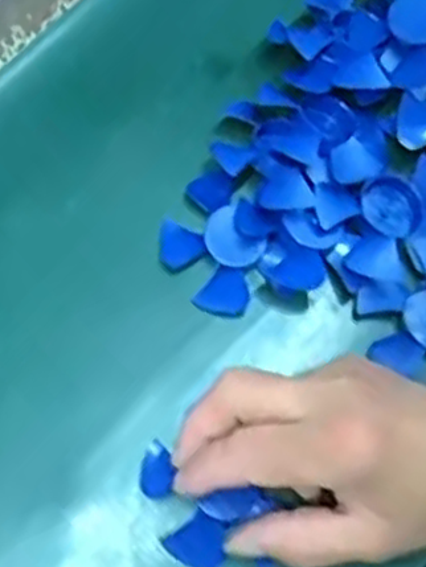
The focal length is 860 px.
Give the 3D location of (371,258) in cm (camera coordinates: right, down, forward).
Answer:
(7.6, -1.3, 42.6)

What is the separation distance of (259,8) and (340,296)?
174 mm

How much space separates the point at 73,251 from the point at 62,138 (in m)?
0.064

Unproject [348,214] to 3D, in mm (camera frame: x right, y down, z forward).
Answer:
(65, -34, 420)

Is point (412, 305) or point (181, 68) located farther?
point (181, 68)

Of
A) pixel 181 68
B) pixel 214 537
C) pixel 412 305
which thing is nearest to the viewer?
pixel 214 537

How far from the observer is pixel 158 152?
45.5cm

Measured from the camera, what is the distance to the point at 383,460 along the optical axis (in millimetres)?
345

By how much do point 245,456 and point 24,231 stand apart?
16.2 cm

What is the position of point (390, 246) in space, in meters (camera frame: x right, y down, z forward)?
(0.086, -0.018, 0.425)

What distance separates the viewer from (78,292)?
1.418 ft

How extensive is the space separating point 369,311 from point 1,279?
0.181 meters

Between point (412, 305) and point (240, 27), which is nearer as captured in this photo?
point (412, 305)

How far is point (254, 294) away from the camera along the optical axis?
0.431m

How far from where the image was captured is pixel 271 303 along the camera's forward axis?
432mm

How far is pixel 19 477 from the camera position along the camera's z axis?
406mm

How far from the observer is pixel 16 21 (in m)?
0.470

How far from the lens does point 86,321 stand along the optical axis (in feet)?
1.407

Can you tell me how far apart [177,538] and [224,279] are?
12.0 cm

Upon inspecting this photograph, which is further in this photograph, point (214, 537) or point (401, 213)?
point (401, 213)

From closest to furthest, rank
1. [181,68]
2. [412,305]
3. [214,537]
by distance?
[214,537] < [412,305] < [181,68]

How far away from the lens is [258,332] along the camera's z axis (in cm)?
43.0

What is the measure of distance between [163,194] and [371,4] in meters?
0.159
